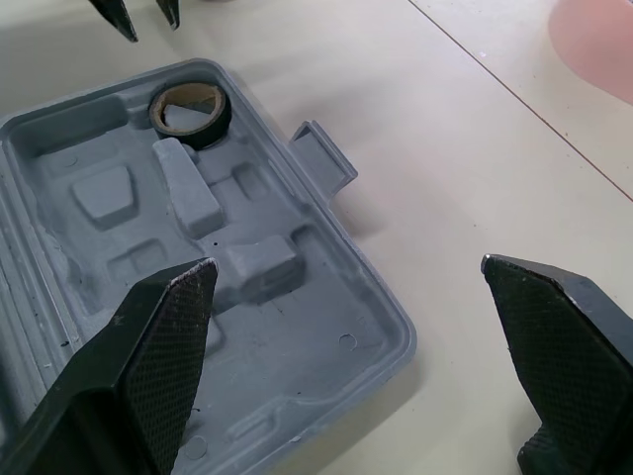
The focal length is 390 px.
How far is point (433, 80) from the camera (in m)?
0.270
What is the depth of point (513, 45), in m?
0.304
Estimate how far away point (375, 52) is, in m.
0.276
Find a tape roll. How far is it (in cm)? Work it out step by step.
Position in the image: (196, 98)
Edges: (149, 115), (230, 115)
Span in pixels = 230 - 149 = 81 px
True span: about 4.3 cm
Distance from the camera = focal length * true span / span in pixels = 390 * 4.3 / 81 = 20.7 cm
